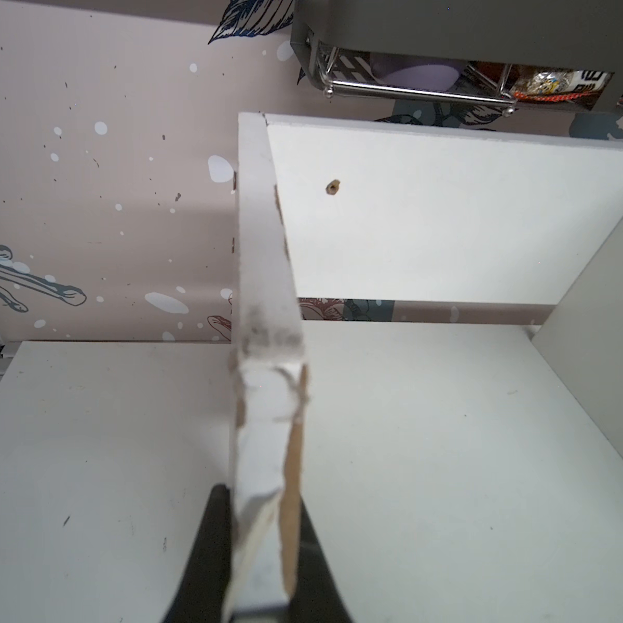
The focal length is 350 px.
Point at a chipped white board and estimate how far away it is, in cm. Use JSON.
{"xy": [461, 215], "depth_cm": 15.7}
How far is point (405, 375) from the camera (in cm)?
19.3
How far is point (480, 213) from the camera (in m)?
0.157
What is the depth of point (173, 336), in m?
0.558
